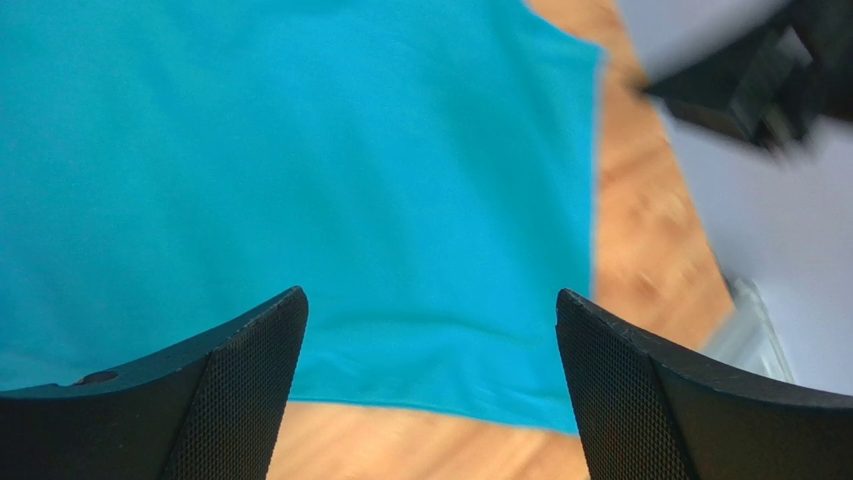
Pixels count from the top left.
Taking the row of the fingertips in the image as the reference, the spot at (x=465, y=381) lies below it.
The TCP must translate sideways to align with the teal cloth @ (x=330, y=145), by 3.3 inches left.
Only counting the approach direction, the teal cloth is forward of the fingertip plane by 7.9 inches.
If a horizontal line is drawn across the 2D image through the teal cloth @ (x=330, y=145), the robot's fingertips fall below it.
